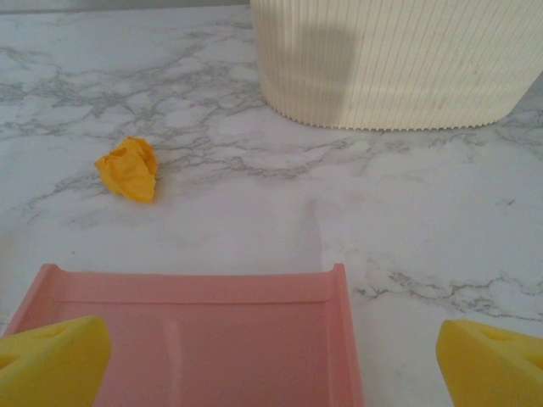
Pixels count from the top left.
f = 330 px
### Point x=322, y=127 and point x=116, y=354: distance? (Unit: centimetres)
18.5

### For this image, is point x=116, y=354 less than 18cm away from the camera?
Yes.

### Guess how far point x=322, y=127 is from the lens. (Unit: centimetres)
23.8

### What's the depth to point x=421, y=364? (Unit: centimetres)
14.2

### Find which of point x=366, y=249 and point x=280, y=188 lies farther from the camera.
point x=280, y=188

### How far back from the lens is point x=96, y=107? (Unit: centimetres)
25.9

